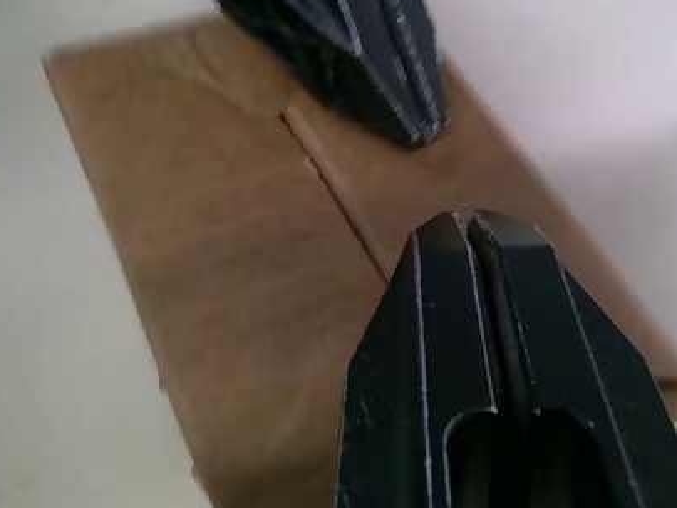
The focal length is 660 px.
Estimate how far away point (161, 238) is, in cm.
10.8
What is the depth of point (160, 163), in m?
0.115
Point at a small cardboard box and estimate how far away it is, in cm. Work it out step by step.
Position in the image: (260, 215)
Opposite edges: (145, 330), (529, 166)
Size in the image = sqrt((529 - 145)^2 + (330 - 166)^2) = 418 px
True size ≈ 7.0 cm
Depth = focal length * true size / size in the image = 660 * 7.0 / 418 = 11.1 cm
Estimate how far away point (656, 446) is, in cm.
5.9
